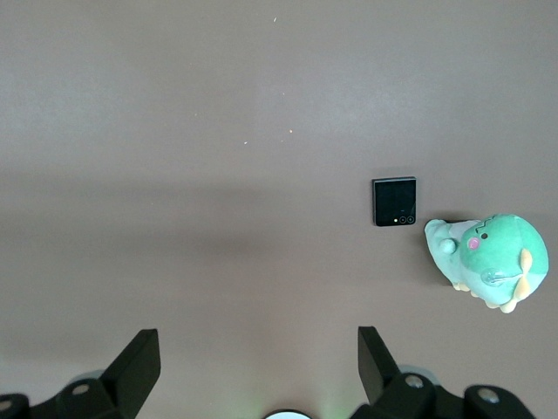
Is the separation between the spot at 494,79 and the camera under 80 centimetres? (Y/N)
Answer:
Y
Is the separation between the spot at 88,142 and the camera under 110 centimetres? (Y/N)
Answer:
Y
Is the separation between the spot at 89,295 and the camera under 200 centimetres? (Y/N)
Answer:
Y
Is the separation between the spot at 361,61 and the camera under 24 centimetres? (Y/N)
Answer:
N
